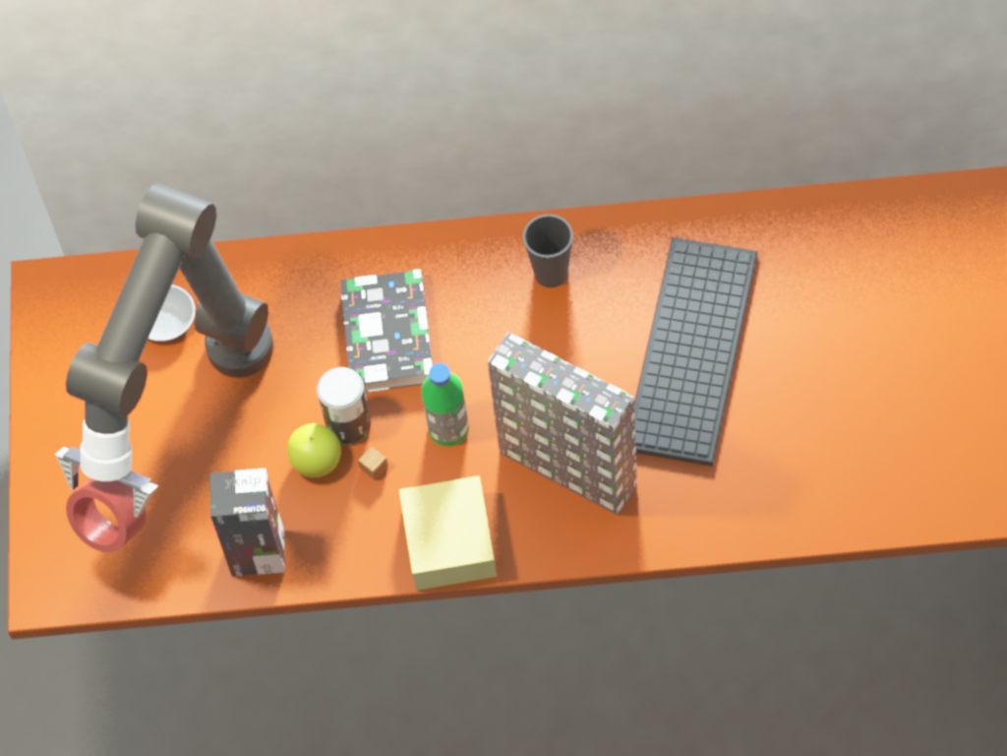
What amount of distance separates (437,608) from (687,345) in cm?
105.4

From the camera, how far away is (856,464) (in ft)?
13.14

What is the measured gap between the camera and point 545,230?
4130 millimetres

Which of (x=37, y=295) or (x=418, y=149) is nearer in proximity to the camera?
(x=37, y=295)

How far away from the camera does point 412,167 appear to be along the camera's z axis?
4636 mm

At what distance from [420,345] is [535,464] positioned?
10.18 inches

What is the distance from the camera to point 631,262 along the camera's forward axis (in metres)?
4.18

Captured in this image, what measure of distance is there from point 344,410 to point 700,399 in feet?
1.69

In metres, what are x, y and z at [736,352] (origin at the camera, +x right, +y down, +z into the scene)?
(0.339, -0.037, 4.086)

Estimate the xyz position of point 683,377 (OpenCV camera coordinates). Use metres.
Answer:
(0.262, -0.001, 4.069)

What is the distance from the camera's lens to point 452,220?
4234mm

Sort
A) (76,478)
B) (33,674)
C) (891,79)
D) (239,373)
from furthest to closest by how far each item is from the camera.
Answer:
(33,674) → (891,79) → (239,373) → (76,478)

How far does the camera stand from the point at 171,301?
4187 millimetres

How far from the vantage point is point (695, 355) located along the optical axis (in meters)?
4.08

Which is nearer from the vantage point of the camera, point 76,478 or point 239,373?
point 76,478

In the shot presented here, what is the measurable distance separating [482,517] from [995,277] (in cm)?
85.3

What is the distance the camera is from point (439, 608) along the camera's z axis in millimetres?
4962
